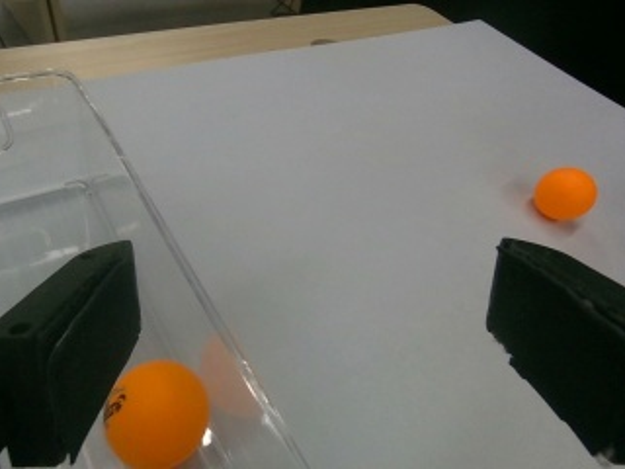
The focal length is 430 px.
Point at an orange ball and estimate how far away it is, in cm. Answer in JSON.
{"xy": [565, 188], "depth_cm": 30.7}
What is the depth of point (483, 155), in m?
0.37
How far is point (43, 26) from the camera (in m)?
1.29
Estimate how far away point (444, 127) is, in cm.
38.9
